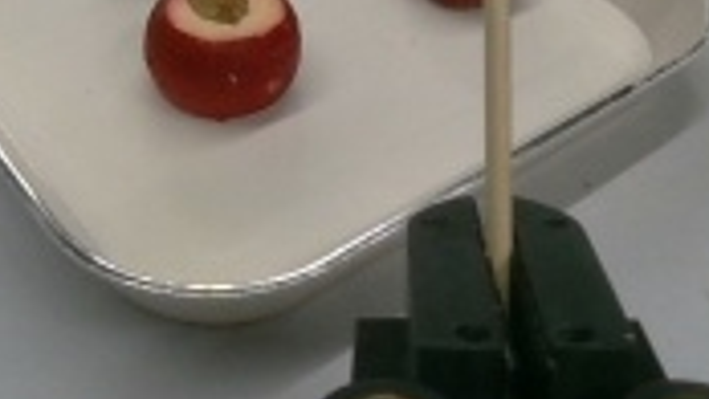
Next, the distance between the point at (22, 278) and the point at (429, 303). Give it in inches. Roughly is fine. 4in
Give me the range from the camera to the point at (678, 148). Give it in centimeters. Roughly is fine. 19cm
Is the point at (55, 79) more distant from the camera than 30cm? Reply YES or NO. NO
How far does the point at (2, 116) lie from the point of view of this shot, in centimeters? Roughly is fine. 17cm
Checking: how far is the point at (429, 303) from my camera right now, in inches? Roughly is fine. 3in
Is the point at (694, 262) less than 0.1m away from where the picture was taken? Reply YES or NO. NO
